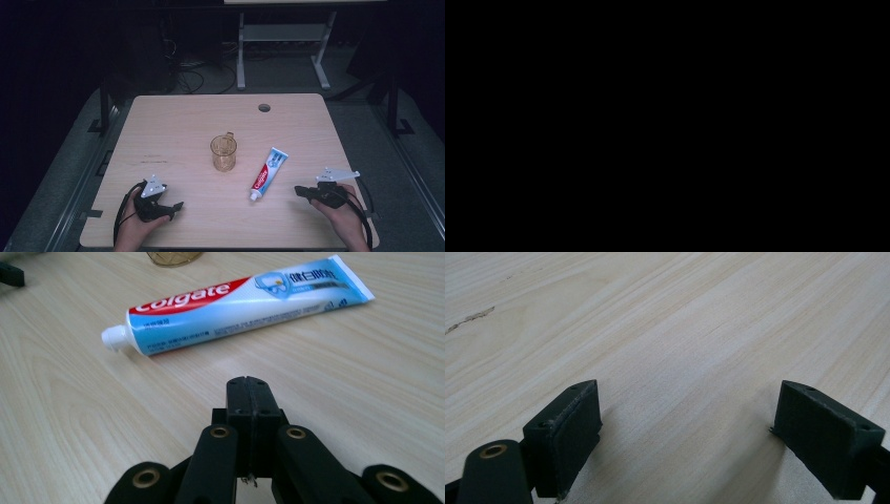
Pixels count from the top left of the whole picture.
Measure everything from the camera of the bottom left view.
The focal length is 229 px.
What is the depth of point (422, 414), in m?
0.132
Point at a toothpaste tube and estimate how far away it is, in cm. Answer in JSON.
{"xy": [236, 301], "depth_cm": 16.8}
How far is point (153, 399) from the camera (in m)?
0.166
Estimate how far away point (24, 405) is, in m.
0.182
